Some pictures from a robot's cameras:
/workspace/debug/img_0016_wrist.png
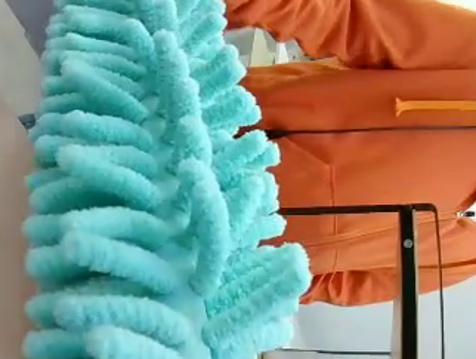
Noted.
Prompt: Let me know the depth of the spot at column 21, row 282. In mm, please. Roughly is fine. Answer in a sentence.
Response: The depth is 459mm.

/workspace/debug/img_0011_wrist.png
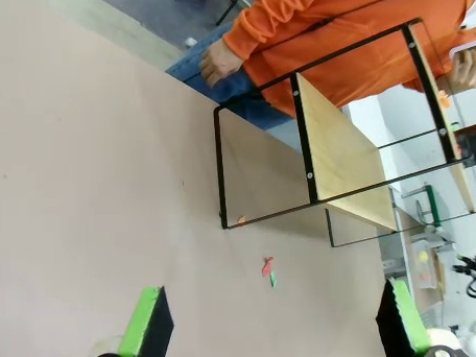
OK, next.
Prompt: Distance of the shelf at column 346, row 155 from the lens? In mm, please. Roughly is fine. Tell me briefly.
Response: 619mm or so.

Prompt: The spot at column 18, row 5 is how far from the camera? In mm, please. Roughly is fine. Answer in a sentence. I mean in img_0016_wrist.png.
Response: The depth is 1748mm.

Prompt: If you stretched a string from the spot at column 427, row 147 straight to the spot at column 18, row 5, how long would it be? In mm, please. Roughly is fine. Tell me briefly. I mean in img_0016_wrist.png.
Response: Approximately 1612mm.

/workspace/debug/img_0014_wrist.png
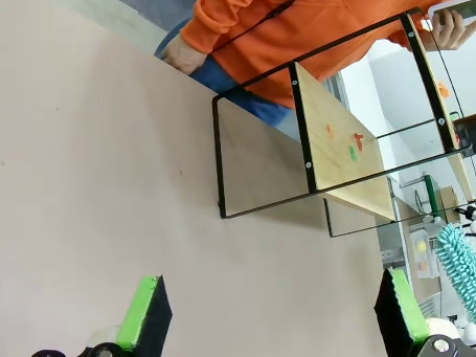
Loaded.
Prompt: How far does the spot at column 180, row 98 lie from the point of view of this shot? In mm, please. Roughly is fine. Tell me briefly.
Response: Somewhere near 578mm.

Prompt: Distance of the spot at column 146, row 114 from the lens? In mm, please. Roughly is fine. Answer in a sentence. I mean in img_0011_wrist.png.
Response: I'd say 511mm.

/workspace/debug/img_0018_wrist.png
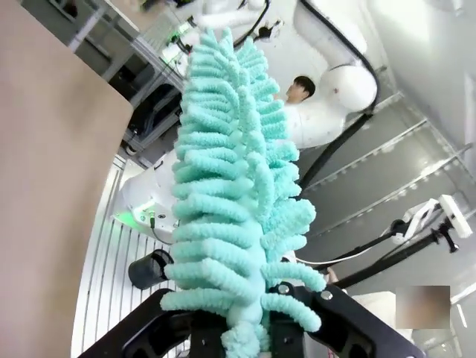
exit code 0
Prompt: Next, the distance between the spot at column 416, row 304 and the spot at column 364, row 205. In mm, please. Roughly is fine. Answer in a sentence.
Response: My estimate is 1209mm.

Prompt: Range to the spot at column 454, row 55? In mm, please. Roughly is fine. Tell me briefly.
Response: 1230mm, roughly.

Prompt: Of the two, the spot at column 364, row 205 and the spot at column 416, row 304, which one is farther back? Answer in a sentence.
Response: The farther one is the spot at column 364, row 205.

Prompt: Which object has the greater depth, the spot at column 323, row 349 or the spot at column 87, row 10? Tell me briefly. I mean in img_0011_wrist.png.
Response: the spot at column 87, row 10

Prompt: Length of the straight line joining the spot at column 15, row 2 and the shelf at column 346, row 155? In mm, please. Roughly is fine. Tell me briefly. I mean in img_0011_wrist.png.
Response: 550mm

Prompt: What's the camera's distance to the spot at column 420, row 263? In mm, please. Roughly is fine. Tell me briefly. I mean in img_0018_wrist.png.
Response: Looks like 1752mm.

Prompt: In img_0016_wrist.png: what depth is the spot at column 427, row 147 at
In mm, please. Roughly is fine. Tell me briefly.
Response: Depth: 644mm.

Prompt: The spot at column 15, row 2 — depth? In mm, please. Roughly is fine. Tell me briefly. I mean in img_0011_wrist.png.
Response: Close to 374mm.

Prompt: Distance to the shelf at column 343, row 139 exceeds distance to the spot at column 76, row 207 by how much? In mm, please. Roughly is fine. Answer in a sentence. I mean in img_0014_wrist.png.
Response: It's 245mm deeper.

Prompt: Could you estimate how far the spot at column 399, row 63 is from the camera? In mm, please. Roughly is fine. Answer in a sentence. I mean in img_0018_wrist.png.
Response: Its depth is about 1926mm.

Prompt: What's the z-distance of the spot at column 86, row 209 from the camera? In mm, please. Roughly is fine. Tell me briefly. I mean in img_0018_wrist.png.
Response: Roughly 489mm.

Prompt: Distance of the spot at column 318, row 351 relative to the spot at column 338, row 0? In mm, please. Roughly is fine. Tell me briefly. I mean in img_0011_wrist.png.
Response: Around 664mm.

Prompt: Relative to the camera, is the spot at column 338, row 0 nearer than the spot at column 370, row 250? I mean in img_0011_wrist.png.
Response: Yes.

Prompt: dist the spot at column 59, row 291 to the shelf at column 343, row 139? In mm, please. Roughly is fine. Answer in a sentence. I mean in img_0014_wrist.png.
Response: My estimate is 488mm.

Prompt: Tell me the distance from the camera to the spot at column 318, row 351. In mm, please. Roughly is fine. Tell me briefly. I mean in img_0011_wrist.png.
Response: 671mm or so.

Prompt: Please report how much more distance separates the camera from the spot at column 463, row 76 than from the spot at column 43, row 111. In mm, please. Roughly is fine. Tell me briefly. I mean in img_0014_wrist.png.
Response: by 2356mm

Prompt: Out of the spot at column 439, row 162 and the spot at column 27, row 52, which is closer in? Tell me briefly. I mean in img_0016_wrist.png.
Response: Going with the spot at column 439, row 162.

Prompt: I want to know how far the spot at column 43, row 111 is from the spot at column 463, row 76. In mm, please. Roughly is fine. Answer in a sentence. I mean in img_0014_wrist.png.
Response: It comes to 3266mm.

